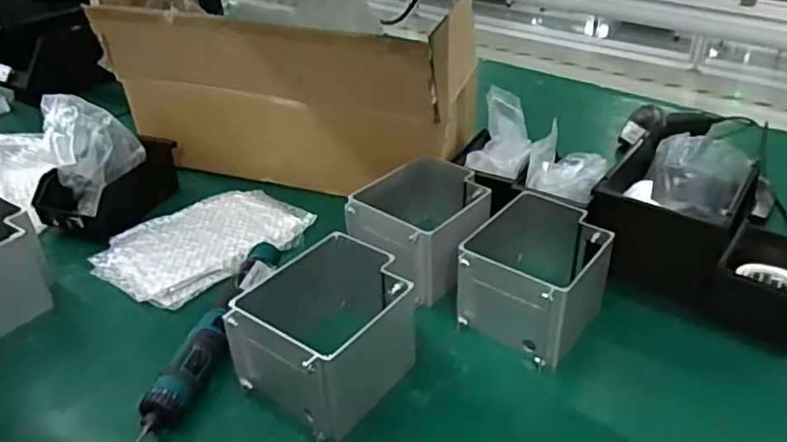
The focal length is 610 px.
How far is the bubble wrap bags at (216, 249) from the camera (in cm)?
81.0
